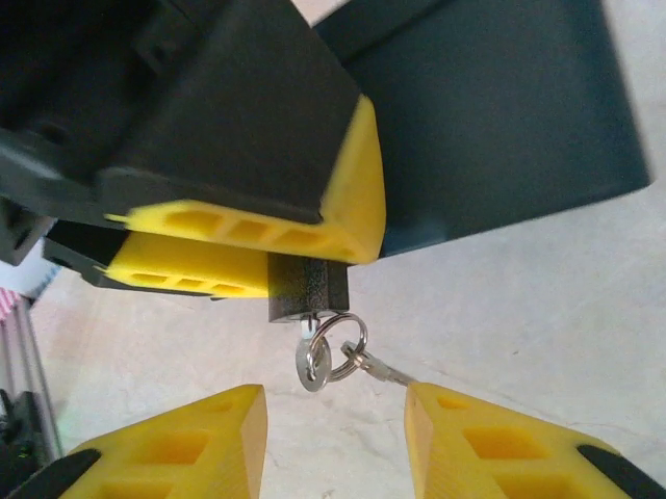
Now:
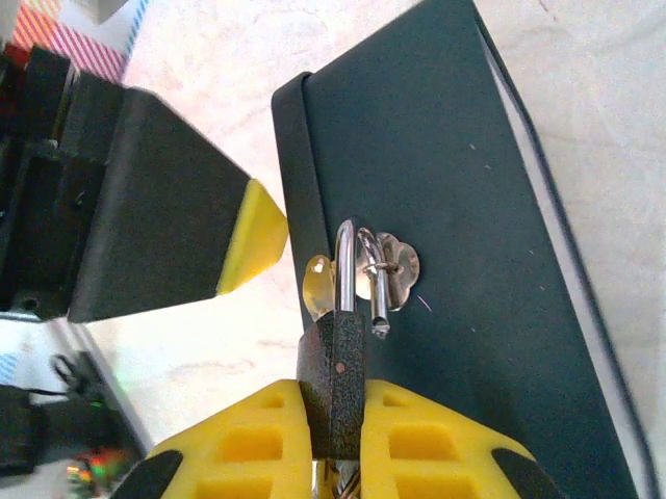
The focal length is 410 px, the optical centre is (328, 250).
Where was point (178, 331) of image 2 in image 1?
[150, 372]
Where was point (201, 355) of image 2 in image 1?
[171, 400]
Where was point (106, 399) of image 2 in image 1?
[39, 452]
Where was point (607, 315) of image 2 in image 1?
out of view
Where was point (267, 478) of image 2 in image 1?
on the gripper
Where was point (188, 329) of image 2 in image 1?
[164, 369]
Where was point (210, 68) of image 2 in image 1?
hidden
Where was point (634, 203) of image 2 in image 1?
out of view
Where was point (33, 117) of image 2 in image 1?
out of view
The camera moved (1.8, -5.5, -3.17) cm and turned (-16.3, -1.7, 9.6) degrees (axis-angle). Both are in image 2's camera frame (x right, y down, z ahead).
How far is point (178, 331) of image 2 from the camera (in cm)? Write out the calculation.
Same point in image 1: (150, 372)
Lens distortion: small
With the camera's turn undone = (150, 372) rotated by (16.3, 1.7, -9.6) degrees = (185, 277)
Parallax in y = 277 - 331 = -54 px
Pixels from centre = 277 - 250 = 27 px
Depth = (focal length · move down - pixels from centre · move ahead) / parallax = (410 · (-5.5) - 27 · (-3.17)) / (-54) = (-2255 - (-85.59)) / (-54) = -2169.41 / (-54) = 40.2 cm
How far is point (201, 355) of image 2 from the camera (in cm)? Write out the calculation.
Same point in image 1: (171, 400)
Lens distortion: small
With the camera's turn undone = (171, 400) rotated by (16.3, 1.7, -9.6) degrees = (210, 298)
Parallax in y = 298 - 355 = -57 px
Pixels from centre = 298 - 250 = 48 px
Depth = (focal length · move down - pixels from centre · move ahead) / parallax = (410 · (-5.5) - 48 · (-3.17)) / (-57) = (-2255 - (-152.16)) / (-57) = -2102.84 / (-57) = 36.9 cm
